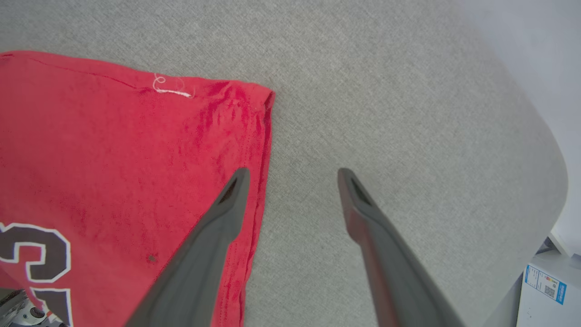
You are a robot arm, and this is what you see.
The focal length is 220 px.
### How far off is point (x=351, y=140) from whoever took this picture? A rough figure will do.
about 20 cm

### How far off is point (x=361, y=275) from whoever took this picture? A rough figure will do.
about 22 cm

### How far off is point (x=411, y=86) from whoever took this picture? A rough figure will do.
about 21 cm

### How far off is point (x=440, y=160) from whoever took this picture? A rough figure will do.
about 22 cm

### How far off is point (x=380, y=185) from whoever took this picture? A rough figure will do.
about 21 cm

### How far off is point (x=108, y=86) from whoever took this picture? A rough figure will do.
about 17 cm

